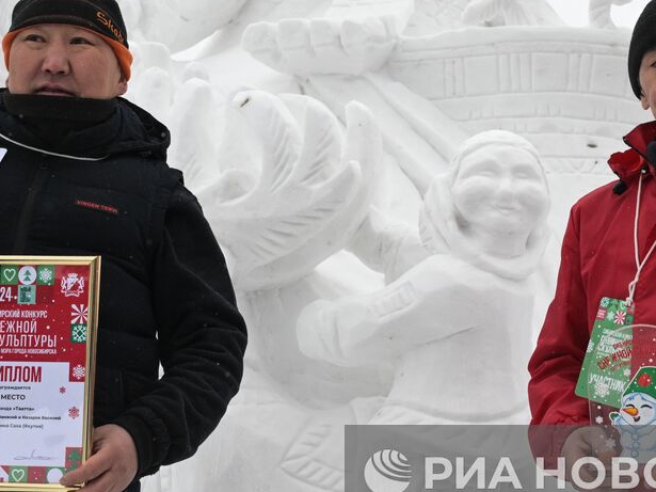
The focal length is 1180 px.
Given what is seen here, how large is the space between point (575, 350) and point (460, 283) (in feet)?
2.25

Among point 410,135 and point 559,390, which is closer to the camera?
point 559,390

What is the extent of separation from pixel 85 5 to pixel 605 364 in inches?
36.4

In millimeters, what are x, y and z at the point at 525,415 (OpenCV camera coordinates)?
(434, 372, 2613)

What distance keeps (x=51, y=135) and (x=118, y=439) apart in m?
0.47

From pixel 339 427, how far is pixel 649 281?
1.27 m

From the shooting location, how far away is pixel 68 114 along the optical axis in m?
1.68

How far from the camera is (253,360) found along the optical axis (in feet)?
9.67

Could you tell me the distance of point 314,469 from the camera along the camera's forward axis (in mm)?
2796

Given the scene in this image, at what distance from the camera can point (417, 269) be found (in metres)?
2.60

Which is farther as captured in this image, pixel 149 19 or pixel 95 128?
pixel 149 19

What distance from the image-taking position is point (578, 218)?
1.95m

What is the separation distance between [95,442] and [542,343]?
746 mm

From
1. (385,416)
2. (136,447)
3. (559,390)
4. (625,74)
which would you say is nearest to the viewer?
(136,447)

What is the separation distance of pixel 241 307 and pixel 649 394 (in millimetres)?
1457

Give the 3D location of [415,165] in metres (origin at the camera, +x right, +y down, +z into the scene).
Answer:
(0.33, -0.30, 4.42)

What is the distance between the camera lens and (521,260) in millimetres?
2597

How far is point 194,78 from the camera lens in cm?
306

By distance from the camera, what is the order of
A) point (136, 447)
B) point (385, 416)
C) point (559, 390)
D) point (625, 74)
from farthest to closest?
point (625, 74) → point (385, 416) → point (559, 390) → point (136, 447)

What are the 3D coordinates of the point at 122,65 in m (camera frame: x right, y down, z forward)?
(-0.32, -0.28, 1.83)

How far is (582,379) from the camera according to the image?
1.71m

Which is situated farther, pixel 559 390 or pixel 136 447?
pixel 559 390

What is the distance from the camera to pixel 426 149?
4566mm
